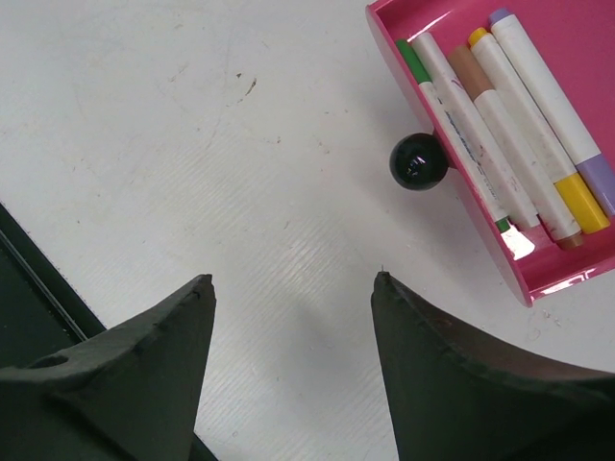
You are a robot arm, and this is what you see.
Query: How far off is the spot at pixel (x=313, y=341) from whoever took this picture?
Result: About 32.6 cm.
Query: distance the spot at pixel (x=393, y=358) and the spot at pixel (x=313, y=341)
Result: About 21.7 cm.
Query: ok so the spot at pixel (x=525, y=145) and the spot at pixel (x=74, y=315), which one is further away from the camera in this shot
Result: The spot at pixel (x=74, y=315).
Query: Depth to the spot at pixel (x=45, y=207), please.
Result: About 36.0 cm.
